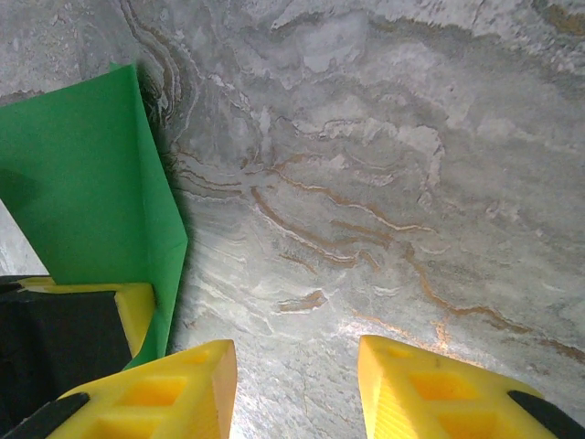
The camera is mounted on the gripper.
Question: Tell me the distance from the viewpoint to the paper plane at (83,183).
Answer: 17.8cm

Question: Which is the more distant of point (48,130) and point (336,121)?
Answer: point (48,130)

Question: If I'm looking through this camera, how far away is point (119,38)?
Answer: 19.3cm

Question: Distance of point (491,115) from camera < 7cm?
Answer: no

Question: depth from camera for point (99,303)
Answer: 16.3cm

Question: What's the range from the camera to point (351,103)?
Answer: 11.4cm

